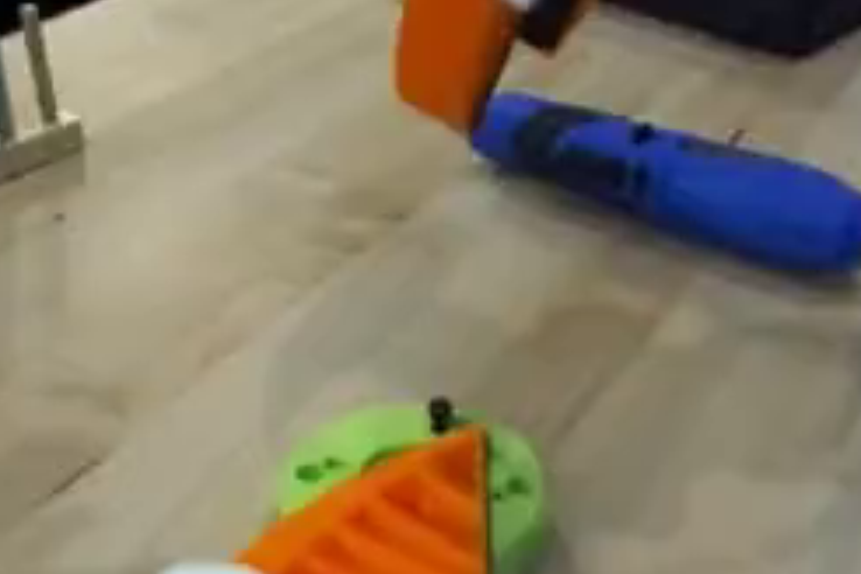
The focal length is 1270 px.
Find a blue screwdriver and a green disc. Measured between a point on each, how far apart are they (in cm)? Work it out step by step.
Blue screwdriver: at (747, 201), depth: about 55.9 cm
Green disc: at (519, 498), depth: about 40.9 cm
Gap across the image: about 15.8 cm
Depth gap = 55.9 - 40.9 = 15.0 cm
Total distance = sqrt(gap across the image^2 + depth gap^2) = sqrt(15.8^2 + 15.0^2) = 21.8 cm
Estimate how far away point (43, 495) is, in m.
0.430
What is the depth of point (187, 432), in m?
0.462
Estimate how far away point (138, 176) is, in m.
0.622
